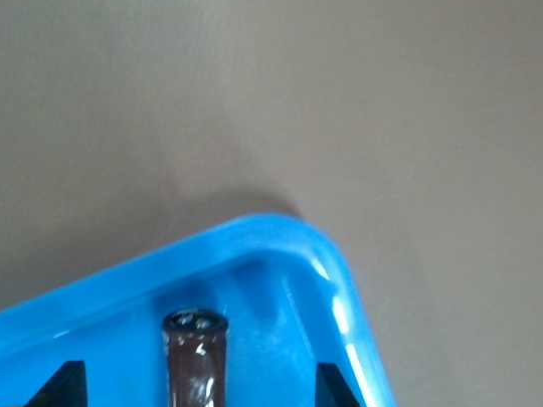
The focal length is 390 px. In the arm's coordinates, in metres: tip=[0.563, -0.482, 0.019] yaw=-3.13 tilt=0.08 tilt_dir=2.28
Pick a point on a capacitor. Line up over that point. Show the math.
Capacitor: pixel (194, 386)
Where the gripper would land: (201, 383)
Gap right in the image ≈ -0.003 m
Gap up in the image ≈ 0.001 m
Image right, in the arm's axes = (cos(yaw), sin(yaw)) = (cos(-3.13), sin(-3.13)) = (-1.000, -0.012)
Image up, in the arm's axes = (-sin(yaw), cos(yaw)) = (0.012, -1.000)
Move = gap right × image right + gap up × image up = -0.003 × (-1.000, -0.012) + 0.001 × (0.012, -1.000) = (0.003, -0.001) m
Goal = tip + move = (0.563, -0.482) + (0.003, -0.001) = (0.566, -0.483) m
Distance to move = √(0.003² + (-0.001)²) = 0.003 m
Lined up already (within 0.02 m)? 0.003 < 0.02, so yes
